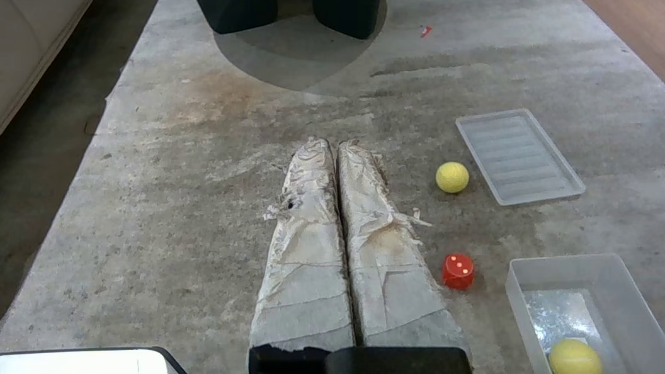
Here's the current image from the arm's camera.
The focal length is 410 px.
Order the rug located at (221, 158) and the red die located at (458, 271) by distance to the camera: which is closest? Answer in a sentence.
When the rug located at (221, 158) and the red die located at (458, 271) are compared by distance to the camera, the closer is the red die.

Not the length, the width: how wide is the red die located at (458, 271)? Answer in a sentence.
To fit around the red die located at (458, 271), the fingers should spread 2.1 inches.

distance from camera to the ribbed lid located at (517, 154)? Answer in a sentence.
The estimated depth of the ribbed lid located at (517, 154) from the camera is 35.8 inches.

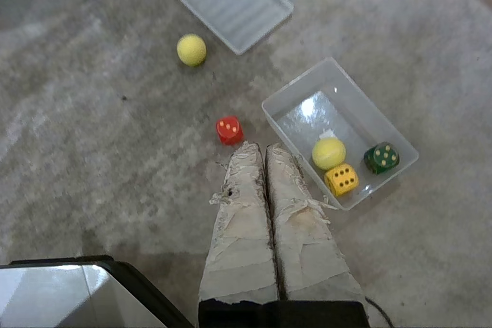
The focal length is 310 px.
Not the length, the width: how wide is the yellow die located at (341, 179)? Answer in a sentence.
To fit around the yellow die located at (341, 179), the fingers should spread 2.3 inches.

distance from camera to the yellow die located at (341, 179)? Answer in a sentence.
The estimated depth of the yellow die located at (341, 179) from the camera is 22.8 inches.

